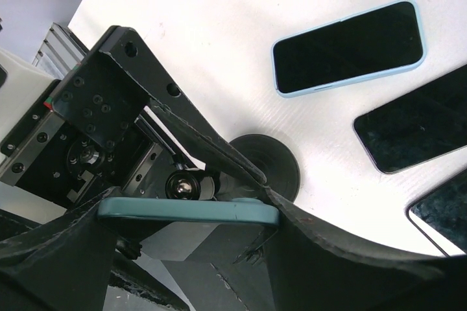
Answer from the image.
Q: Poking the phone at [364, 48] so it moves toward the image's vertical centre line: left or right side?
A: Right.
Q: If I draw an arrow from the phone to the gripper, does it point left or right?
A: Left.
